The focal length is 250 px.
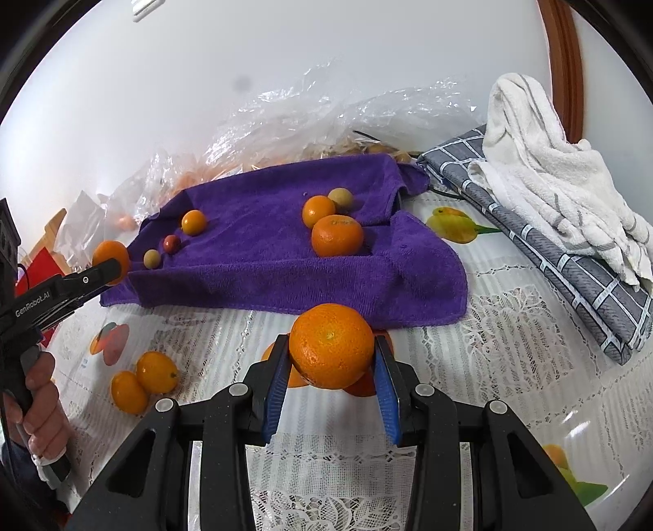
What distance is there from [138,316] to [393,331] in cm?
24.9

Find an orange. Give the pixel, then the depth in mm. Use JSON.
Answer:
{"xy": [337, 235], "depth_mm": 186}

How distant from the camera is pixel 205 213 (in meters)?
0.330

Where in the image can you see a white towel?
[543,163]

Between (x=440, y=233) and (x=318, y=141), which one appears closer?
(x=440, y=233)

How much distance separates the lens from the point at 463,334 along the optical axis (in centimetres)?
14.0

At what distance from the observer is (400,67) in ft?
0.885

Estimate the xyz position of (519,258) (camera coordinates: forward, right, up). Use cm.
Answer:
(17.2, 16.2, 1.7)

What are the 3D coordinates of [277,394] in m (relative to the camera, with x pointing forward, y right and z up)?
(0.082, -0.019, -0.042)

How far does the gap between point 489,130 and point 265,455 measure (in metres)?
0.411

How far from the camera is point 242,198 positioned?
33.3cm

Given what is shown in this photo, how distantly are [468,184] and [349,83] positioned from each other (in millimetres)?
223

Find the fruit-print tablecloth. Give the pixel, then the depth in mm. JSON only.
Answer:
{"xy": [510, 368], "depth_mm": 115}

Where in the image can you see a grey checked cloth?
(571,253)

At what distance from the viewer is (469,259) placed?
0.606ft

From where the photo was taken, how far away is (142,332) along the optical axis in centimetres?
19.0

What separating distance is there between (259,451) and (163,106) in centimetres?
59.4

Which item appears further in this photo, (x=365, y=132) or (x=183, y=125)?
(x=183, y=125)

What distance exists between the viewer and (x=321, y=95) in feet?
0.974

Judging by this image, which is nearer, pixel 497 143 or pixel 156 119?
pixel 497 143

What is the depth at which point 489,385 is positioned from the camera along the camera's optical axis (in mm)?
113
